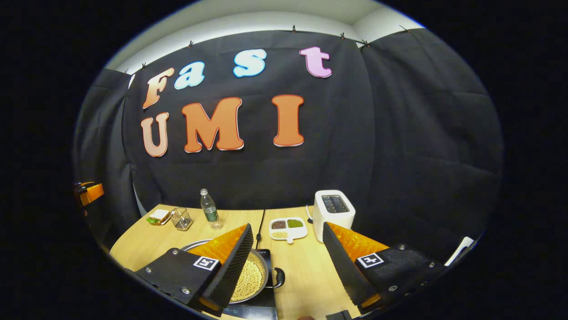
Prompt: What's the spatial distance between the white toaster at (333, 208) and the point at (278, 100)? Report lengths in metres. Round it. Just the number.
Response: 0.69

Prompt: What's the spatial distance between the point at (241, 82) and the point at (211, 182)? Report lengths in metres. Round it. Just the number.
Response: 0.71

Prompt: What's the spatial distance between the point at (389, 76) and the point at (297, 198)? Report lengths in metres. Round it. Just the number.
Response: 1.17

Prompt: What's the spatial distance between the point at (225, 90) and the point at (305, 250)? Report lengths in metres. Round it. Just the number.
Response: 0.98

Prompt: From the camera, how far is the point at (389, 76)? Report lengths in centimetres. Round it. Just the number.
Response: 65

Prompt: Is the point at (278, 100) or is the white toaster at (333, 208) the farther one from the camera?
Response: point at (278, 100)

